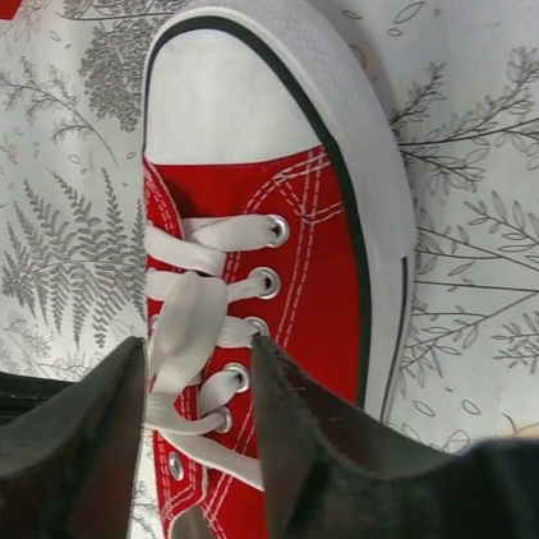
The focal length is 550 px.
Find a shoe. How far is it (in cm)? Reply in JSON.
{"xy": [276, 190], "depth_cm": 15.8}
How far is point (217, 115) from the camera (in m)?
0.161
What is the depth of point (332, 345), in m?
0.166
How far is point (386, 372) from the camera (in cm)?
17.8
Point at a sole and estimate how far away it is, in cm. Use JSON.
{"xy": [253, 9], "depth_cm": 15.2}
